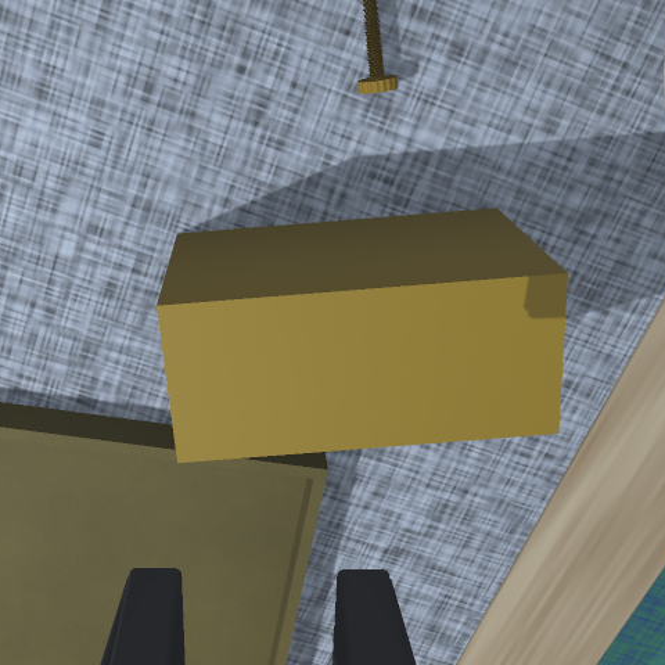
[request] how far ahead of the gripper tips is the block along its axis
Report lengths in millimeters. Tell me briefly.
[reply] Roughly 73 millimetres ahead of the tips.
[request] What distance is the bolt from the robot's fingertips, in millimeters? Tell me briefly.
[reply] Approximately 140 millimetres.
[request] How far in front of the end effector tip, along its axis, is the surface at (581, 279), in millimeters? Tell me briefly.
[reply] Approx. 128 millimetres.
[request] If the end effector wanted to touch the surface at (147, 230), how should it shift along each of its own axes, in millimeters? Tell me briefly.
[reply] To get to the surface at (147, 230): 30 millimetres left, 15 millimetres up and 127 millimetres forward.
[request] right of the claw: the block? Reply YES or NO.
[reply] YES.
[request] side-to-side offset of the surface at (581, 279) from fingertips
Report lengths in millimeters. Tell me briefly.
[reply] Should be 86 millimetres right.
